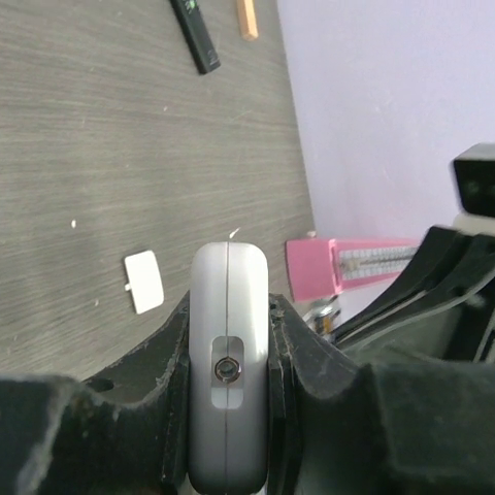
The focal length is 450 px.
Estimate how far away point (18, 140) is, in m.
0.30
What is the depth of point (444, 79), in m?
0.69
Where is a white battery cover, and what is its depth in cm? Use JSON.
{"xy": [143, 281], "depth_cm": 38.7}
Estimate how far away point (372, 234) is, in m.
0.77
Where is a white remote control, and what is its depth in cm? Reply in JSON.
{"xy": [228, 309], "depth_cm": 8.9}
